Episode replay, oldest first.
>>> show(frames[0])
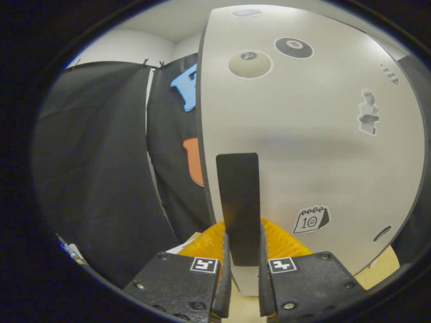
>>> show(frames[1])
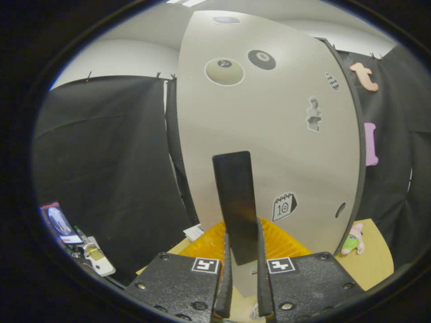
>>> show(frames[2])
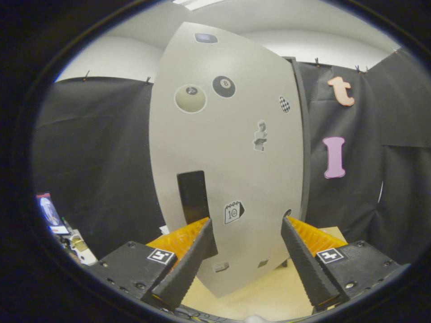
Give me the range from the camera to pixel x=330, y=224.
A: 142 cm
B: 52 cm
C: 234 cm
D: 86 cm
D
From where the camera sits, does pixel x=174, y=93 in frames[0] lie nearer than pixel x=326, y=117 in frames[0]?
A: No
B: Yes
A
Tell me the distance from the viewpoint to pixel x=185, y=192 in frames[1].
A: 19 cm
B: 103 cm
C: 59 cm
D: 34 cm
B
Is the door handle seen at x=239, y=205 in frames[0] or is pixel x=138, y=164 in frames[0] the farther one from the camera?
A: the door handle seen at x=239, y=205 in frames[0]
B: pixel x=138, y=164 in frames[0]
B
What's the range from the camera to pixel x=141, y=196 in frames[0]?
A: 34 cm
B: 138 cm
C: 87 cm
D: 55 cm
C
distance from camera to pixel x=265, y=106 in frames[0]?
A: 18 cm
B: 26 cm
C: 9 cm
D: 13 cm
D
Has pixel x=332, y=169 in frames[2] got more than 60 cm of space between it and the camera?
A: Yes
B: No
A
